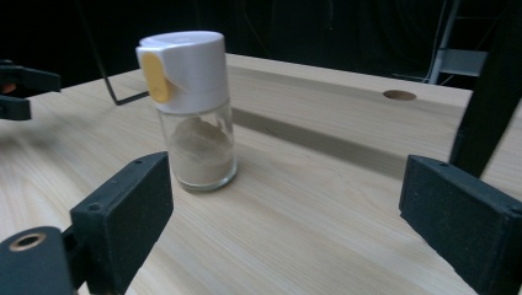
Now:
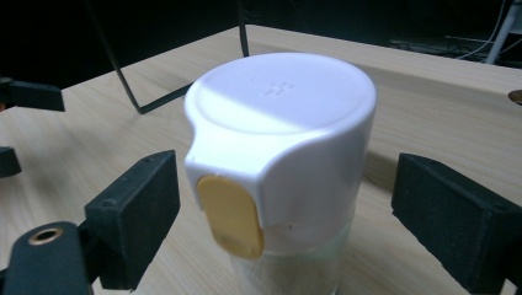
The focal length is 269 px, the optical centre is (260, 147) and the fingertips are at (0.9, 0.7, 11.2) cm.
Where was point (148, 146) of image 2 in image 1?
[122, 123]
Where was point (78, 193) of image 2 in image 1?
[67, 148]
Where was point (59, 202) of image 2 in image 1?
[52, 152]
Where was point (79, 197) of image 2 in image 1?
[68, 150]
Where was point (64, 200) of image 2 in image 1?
[56, 152]
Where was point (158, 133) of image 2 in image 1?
[130, 115]
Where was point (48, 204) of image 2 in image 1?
[44, 154]
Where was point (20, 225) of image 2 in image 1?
[24, 166]
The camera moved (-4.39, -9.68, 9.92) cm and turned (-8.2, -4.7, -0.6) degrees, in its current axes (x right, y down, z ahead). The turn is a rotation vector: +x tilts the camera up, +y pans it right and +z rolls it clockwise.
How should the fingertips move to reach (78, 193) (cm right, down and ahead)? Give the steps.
Match in image 1: (67, 148)
Lens distortion: small
Corrected for the turn = (67, 148) rotated by (8.2, 4.7, 0.6) degrees = (97, 108)
Disparity in y = 108 - 193 = -85 px
Pixels from centre = 108 - 147 = -39 px
Depth = (focal length * move down - pixels from centre * move ahead) / disparity = (269 * (-9.68) - (-39) * 9.92) / (-85) = (-2603.92 - (-386.88)) / (-85) = -2217.04 / (-85) = 26.1 cm
Right of the camera ≈ -17.9 cm
Down from the camera ≈ 4.5 cm
From the fingertips = (right, down, depth) - fingertips = (-17.9, 4.5, 26.1) - (0.9, 0.7, 11.2) = (-18.8, 3.8, 14.9) cm
Would the fingertips close on that exact spot? no
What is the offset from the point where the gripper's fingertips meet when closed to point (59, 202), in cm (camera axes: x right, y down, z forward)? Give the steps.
Match in image 1: (52, 152)
Lens distortion: small
Corrected for the turn = (52, 152) rotated by (8.2, 4.7, 0.6) degrees = (84, 112)
Disparity in y = 112 - 202 = -90 px
Pixels from centre = 112 - 147 = -35 px
Depth = (focal length * move down - pixels from centre * move ahead) / disparity = (269 * (-9.68) - (-35) * 9.92) / (-90) = (-2603.92 - (-347.2)) / (-90) = -2256.72 / (-90) = 25.1 cm
Right of the camera ≈ -19.0 cm
Down from the camera ≈ 5.2 cm
From the fingertips = (right, down, depth) - fingertips = (-19.0, 5.2, 25.1) - (0.9, 0.7, 11.2) = (-19.9, 4.5, 13.9) cm
Would the fingertips close on that exact spot? no
